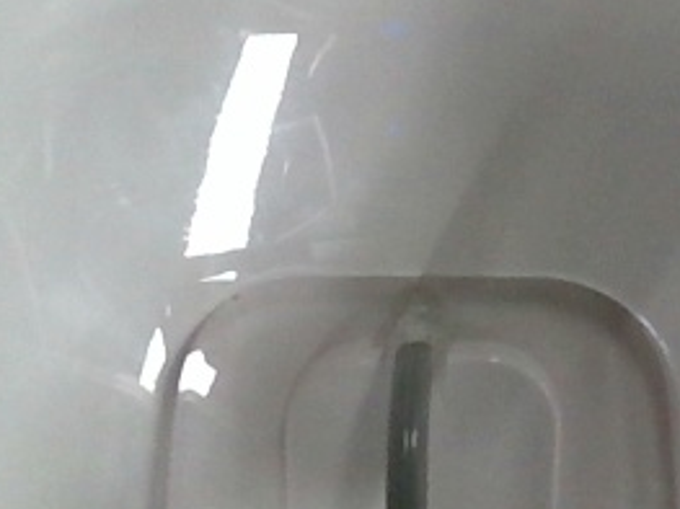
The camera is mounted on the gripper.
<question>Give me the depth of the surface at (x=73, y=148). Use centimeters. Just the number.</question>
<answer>16.8</answer>
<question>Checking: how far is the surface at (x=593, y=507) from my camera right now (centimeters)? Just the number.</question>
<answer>18.0</answer>
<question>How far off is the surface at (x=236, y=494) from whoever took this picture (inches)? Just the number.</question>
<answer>7.2</answer>
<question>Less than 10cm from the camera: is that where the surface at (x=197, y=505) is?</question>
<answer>Nope</answer>
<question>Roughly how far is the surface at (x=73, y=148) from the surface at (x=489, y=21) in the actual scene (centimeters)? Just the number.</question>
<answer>7.0</answer>
